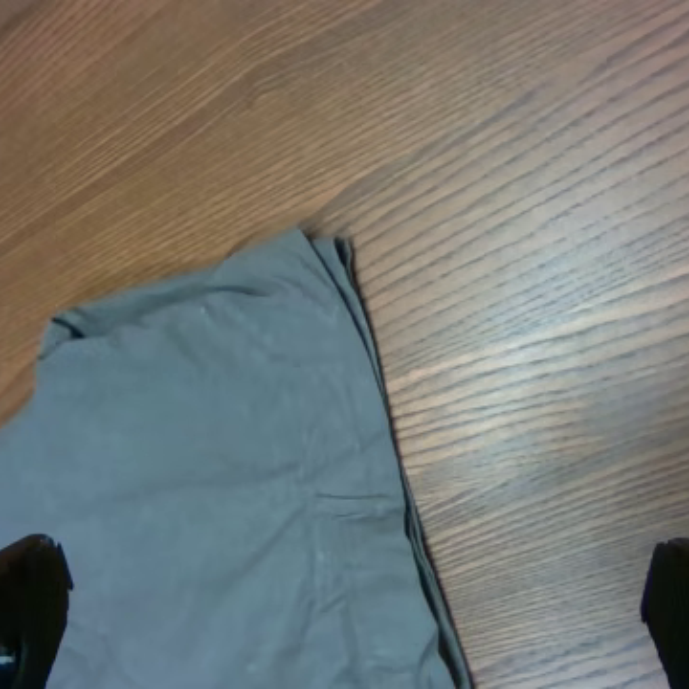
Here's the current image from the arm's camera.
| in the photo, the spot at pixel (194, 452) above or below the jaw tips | above |
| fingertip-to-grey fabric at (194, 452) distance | 34.1 cm |
